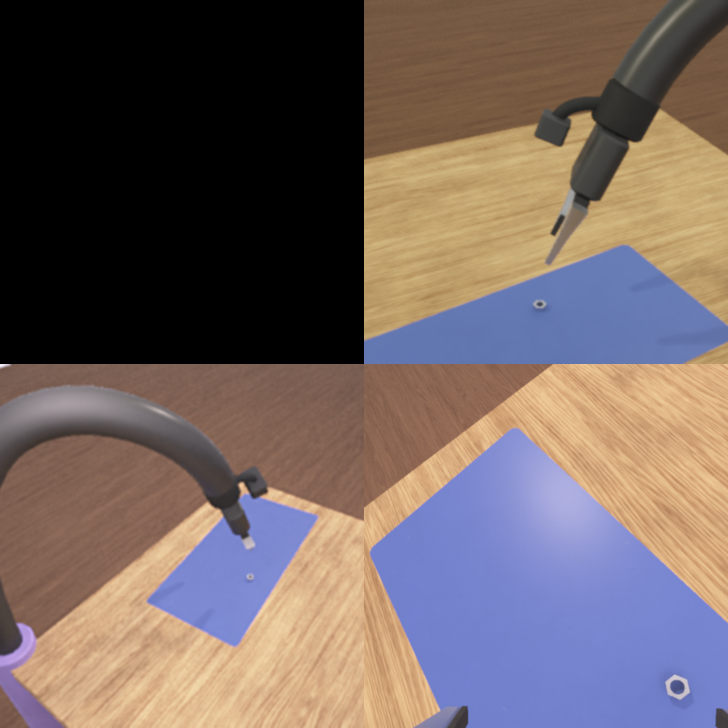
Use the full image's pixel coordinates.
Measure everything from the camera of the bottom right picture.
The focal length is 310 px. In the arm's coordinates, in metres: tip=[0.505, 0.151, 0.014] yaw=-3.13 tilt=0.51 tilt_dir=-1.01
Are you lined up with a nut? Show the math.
Nut: pixel (684, 683)
Going straight down, the gripper lands at: (623, 705)
Error right in the image ≈ 0.038 m
Error up in the image ≈ 0.014 m
Image right, in the arm's axes = (cos(yaw), sin(yaw)) = (cos(-3.13), sin(-3.13)) = (-1.000, -0.012)
Image up, in the arm's axes = (-sin(yaw), cos(yaw)) = (0.012, -1.000)
Move = error right × image right + error up × image up = 0.038 × (-1.000, -0.012) + 0.014 × (0.012, -1.000) = (-0.038, -0.014) m
Goal = tip + move = (0.505, 0.151) + (-0.038, -0.014) = (0.467, 0.137) m
Distance to move = √((-0.038)² + (-0.014)²) = 0.040 m
Lined up (within 0.02 m)? 0.040 ≥ 0.02, so no
